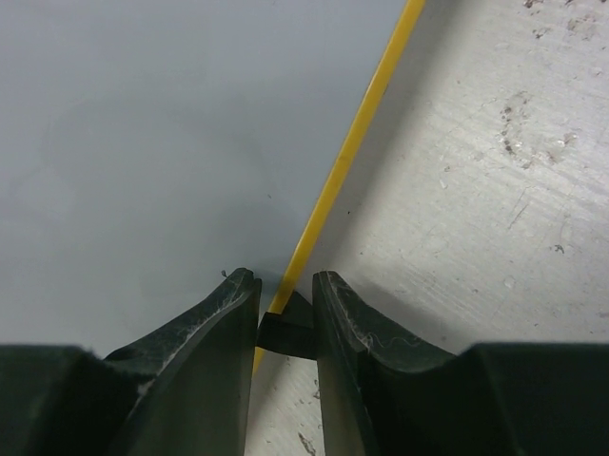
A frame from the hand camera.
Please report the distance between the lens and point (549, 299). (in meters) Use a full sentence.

Measured from the camera, point (549, 299) is 0.125 meters away.

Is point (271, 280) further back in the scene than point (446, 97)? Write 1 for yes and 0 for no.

1

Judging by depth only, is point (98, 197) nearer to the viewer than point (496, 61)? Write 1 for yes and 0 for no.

0

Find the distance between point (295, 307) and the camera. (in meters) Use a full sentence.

From the lens, point (295, 307) is about 0.165 meters away.

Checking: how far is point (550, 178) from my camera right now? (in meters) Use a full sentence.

From where the picture was taken, point (550, 178) is about 0.126 meters away.

